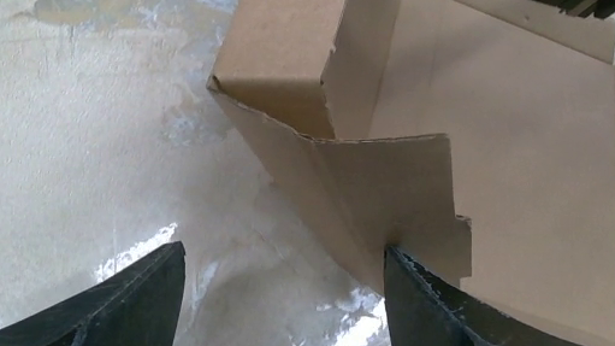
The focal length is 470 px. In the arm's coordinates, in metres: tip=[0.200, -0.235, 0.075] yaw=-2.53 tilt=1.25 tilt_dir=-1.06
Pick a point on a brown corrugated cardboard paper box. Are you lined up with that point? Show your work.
Brown corrugated cardboard paper box: pixel (465, 124)
Spot straight below the gripper: (246, 291)
Gap right in the picture ≈ 0.124 m
Gap up in the picture ≈ 0.102 m
Picture right, in the arm's axes = (cos(yaw), sin(yaw)) = (cos(-2.53), sin(-2.53)) = (-0.819, -0.574)
Picture up, in the arm's axes = (-sin(yaw), cos(yaw)) = (0.574, -0.819)
Move = gap right × picture right + gap up × picture up = 0.124 × (-0.819, -0.574) + 0.102 × (0.574, -0.819) = (-0.043, -0.155) m
New position = tip + move = (0.200, -0.235) + (-0.043, -0.155) = (0.157, -0.390) m
Length of the move = √((-0.043)² + (-0.155)²) = 0.161 m
Lined up (within 0.02 m)? 0.161 ≥ 0.02, so no
